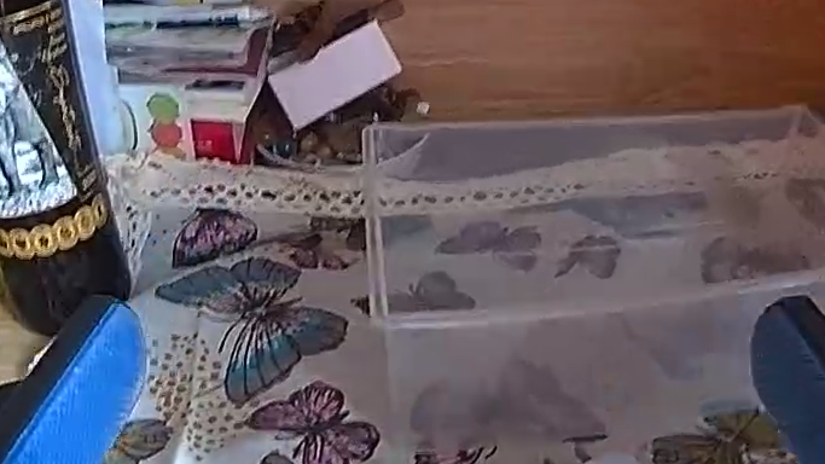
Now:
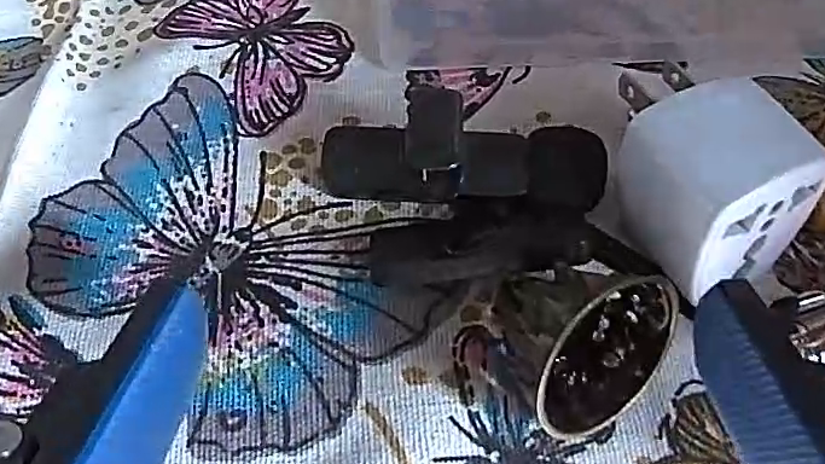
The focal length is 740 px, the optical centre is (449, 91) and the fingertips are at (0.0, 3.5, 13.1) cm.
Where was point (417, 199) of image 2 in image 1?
out of view
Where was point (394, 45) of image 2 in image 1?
[405, 436]
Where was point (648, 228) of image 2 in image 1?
out of view
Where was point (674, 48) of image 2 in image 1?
[599, 426]
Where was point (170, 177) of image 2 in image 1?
out of view
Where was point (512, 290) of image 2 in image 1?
out of view
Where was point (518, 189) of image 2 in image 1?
out of view
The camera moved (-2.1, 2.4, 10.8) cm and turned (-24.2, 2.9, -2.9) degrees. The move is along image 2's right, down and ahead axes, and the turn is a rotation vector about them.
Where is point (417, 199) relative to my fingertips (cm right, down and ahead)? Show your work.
In image 1: out of view, so can't triangulate
Depth by eye ≈ 14.9 cm
Right of the camera = (x − centre x) × depth / focal length = (417 − 449) × 14.9 / 740 = -0.6 cm
Down from the camera = (y − centre y) × depth / focal length = (199 − 91) × 14.9 / 740 = 2.2 cm
From the fingertips = (right, down, depth) − fingertips = (-0.6, 2.2, 14.9) − (0.0, 3.5, 13.1) = (-0.6, -1.3, 1.8) cm
Is that point where the fingertips would close? no
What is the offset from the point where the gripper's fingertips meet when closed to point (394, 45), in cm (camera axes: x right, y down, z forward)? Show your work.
In image 1: (405, 436)
Lens distortion: too large to triangulate
Depth by eye ≈ 17.9 cm
Right of the camera = (x − centre x) × depth / focal length = (394 − 449) × 17.9 / 740 = -1.3 cm
Down from the camera = (y − centre y) × depth / focal length = (45 − 91) × 17.9 / 740 = -1.1 cm
From the fingertips = (right, down, depth) − fingertips = (-1.3, -1.1, 17.9) − (0.0, 3.5, 13.1) = (-1.3, -4.6, 4.8) cm
Is that point where the fingertips would close? no
